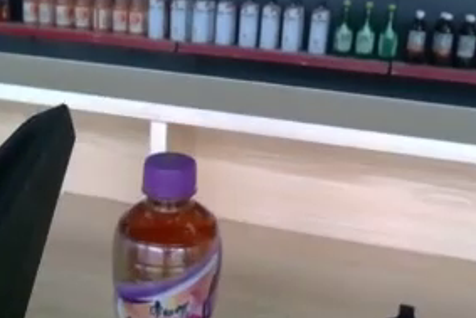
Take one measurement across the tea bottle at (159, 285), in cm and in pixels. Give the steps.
Physical size ~ 5.5 cm
Endpoints: (115, 285), (216, 285)
Size in the image = 216 - 115 = 101 px
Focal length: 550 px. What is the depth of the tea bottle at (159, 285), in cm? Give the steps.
Depth = focal length * physical size / size in the image = 550 * 5.5 / 101 = 30.0 cm
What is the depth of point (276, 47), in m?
1.97
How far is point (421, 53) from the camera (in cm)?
185.6
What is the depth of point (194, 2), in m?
1.94
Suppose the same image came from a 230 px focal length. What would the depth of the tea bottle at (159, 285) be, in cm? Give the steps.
Depth = focal length * physical size / size in the image = 230 * 5.5 / 101 = 12.5 cm
